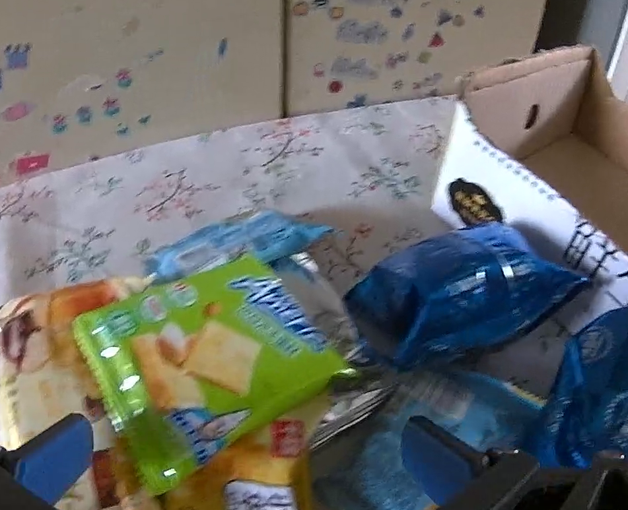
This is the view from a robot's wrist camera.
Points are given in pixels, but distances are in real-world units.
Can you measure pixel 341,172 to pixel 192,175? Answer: 9.9 cm
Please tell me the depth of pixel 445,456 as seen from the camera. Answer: 10.8 cm
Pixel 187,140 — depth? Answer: 34.5 cm
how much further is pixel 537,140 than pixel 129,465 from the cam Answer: 18.6 cm
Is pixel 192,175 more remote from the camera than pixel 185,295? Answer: yes
